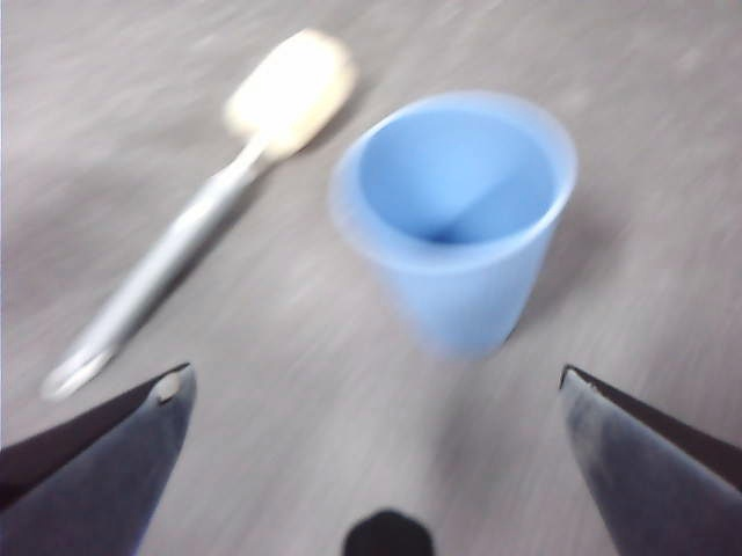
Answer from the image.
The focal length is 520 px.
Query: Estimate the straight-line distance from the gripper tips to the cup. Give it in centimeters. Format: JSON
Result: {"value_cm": 13.7}
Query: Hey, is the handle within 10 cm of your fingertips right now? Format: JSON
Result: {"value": false}
